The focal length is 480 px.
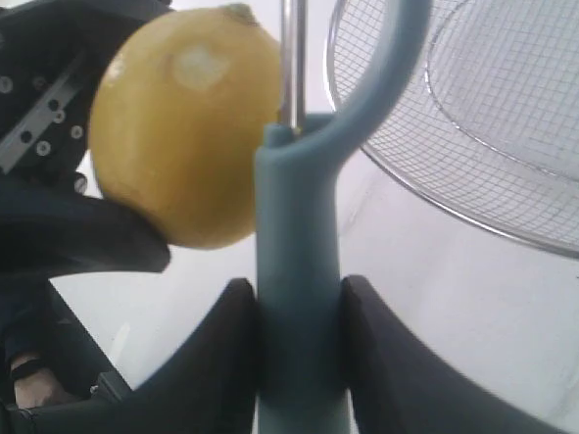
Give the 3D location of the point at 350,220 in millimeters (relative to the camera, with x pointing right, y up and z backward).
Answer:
(47, -3, -376)

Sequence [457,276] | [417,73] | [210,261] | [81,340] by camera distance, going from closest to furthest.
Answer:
[457,276], [417,73], [210,261], [81,340]

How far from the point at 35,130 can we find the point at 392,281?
250mm

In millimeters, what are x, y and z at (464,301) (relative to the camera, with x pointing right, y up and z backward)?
(111, -53, -312)

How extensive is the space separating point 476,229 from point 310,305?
0.800 ft

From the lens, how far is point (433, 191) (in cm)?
33.3

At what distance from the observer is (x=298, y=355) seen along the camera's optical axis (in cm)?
10.0

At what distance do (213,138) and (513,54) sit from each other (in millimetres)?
270

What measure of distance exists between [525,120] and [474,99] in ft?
0.12

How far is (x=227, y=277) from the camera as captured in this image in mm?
445

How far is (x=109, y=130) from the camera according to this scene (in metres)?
0.13

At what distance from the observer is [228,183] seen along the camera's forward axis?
5.05 inches

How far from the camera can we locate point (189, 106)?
120mm

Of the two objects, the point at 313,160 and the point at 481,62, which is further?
the point at 481,62

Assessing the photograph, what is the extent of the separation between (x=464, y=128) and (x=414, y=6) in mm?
248

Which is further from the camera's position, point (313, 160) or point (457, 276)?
point (457, 276)

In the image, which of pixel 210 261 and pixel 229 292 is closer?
pixel 229 292

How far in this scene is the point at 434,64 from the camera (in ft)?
1.15

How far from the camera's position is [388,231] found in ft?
1.16

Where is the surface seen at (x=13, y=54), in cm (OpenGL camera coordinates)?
(-9.1, 5.4, -15.8)

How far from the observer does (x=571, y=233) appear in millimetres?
280

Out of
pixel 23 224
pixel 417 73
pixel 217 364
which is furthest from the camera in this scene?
pixel 417 73

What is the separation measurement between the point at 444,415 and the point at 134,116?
0.10 meters
